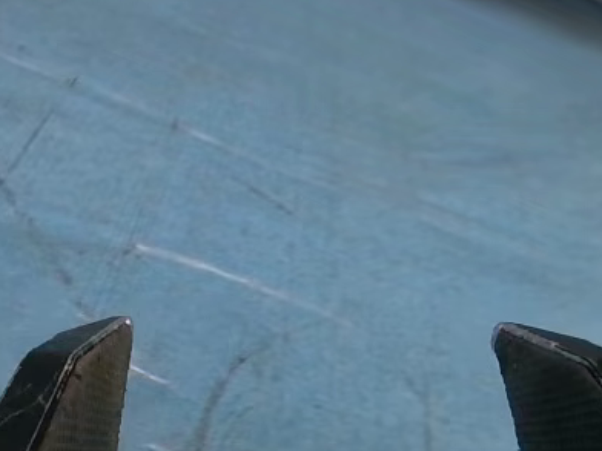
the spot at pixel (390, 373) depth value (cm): 16
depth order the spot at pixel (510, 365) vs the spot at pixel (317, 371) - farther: spot at pixel (317, 371)
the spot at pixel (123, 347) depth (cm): 10
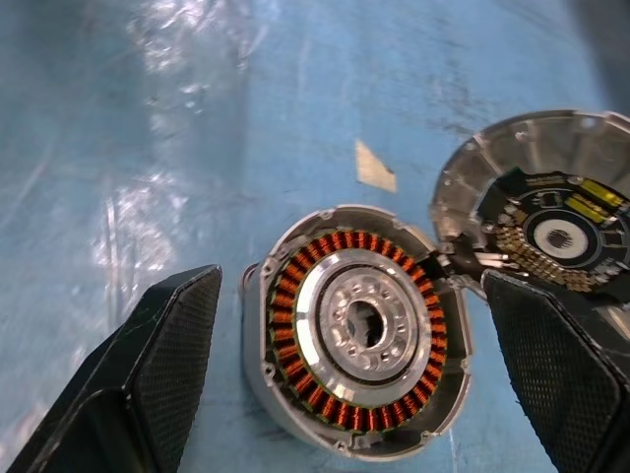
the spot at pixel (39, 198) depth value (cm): 14
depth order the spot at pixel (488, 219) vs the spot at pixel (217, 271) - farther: spot at pixel (488, 219)
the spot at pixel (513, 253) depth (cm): 14
